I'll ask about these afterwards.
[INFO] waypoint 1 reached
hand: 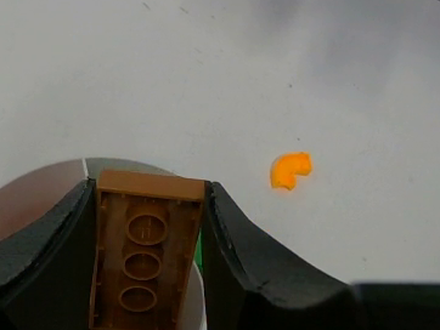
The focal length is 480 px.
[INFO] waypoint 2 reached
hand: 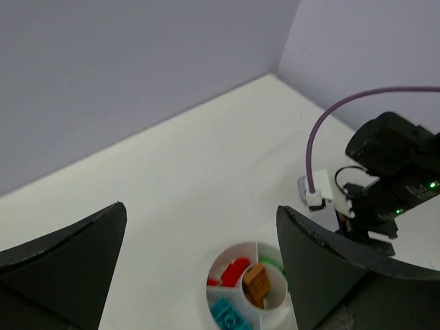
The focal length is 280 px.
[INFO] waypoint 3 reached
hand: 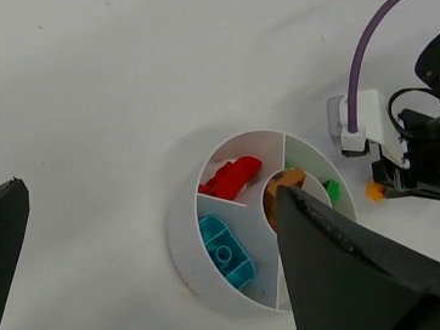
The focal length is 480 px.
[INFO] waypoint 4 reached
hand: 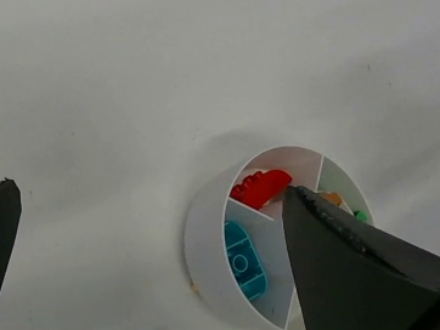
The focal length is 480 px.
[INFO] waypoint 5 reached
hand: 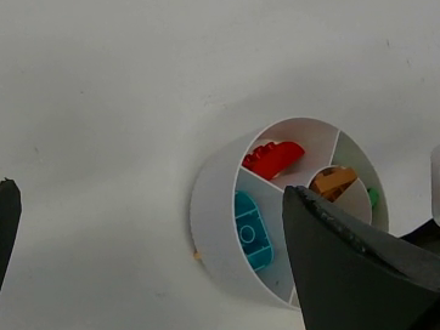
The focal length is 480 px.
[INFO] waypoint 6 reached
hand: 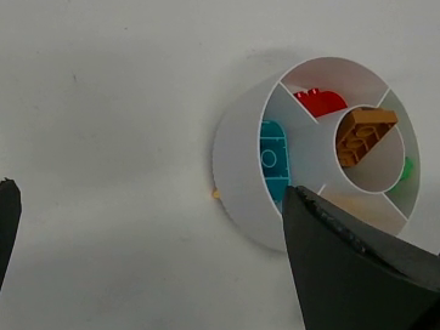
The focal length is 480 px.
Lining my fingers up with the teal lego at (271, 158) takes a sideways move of 0.081 metres to the right.
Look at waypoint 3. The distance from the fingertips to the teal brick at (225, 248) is 0.252 metres.
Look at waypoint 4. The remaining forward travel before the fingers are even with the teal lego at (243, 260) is 0.081 metres.
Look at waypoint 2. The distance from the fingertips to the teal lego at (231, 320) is 0.296 metres.
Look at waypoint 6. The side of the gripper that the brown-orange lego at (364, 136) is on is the right.
